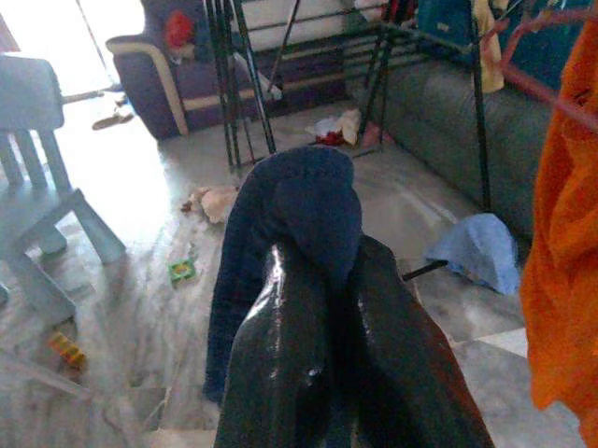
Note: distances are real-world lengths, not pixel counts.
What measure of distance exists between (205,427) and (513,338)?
2.282ft

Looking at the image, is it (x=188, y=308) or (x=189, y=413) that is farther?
(x=188, y=308)

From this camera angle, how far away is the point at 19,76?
0.882m

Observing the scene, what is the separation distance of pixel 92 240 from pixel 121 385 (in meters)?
0.443

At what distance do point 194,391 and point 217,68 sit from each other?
80.6 centimetres

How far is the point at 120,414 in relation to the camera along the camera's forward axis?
30.94 inches

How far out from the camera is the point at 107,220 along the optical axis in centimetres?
129.3

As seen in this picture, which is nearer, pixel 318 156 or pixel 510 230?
pixel 318 156

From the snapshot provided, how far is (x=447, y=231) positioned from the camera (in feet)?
3.545

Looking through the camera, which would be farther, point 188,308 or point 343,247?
point 188,308

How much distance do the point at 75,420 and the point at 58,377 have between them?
12.5 centimetres

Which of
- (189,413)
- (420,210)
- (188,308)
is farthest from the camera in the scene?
(420,210)

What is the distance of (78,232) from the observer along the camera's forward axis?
1.256 metres

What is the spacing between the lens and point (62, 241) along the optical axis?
1202mm

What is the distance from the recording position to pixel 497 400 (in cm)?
73.6

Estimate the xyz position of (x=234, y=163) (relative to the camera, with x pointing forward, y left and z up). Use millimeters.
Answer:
(1384, 244, 222)

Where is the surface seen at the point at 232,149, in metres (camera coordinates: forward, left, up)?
(1.353, 0.249, 0.268)

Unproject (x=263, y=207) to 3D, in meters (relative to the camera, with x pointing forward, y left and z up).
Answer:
(0.087, 0.009, 0.004)

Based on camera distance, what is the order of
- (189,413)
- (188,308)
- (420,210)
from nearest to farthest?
(189,413)
(188,308)
(420,210)

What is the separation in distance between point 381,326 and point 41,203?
111.0 cm

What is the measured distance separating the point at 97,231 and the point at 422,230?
0.945 meters

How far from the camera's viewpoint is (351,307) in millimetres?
66

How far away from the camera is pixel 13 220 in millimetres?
897
